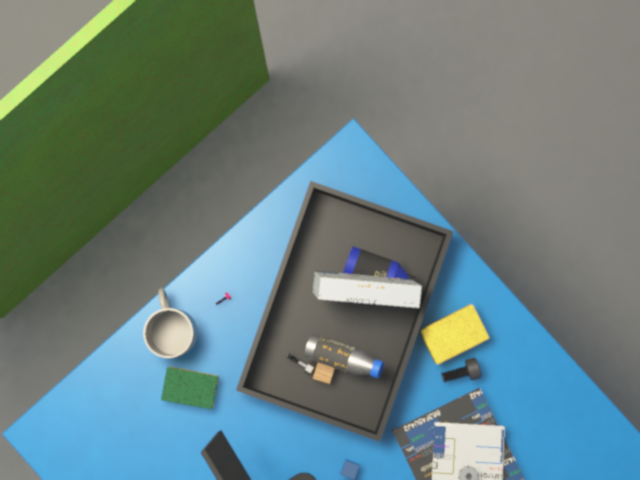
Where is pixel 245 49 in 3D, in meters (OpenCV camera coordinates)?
(-0.150, -0.384, 2.624)

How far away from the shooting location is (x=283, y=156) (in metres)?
3.12

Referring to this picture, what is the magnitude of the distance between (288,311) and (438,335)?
26.6cm

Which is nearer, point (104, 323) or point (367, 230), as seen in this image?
point (367, 230)

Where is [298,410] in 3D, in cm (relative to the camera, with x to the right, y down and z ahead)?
(-3.6, 28.9, 221.0)

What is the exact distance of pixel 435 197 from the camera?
10.208 feet

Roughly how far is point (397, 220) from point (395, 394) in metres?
0.31

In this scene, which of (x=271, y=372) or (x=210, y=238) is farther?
(x=210, y=238)

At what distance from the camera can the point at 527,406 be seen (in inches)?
89.99

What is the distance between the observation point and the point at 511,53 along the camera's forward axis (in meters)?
3.13

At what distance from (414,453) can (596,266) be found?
3.358ft

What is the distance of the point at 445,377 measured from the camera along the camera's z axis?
226.3 cm

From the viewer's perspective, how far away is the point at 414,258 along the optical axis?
229.7 centimetres

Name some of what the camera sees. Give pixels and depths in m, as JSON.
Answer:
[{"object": "cube", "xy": [350, 469], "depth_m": 2.253}, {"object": "sponge", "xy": [189, 387], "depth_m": 2.255}]

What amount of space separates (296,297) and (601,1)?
4.267 ft

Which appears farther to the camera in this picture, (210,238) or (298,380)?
(210,238)

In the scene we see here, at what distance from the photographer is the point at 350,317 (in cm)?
229.1

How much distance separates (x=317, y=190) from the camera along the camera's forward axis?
2267 millimetres
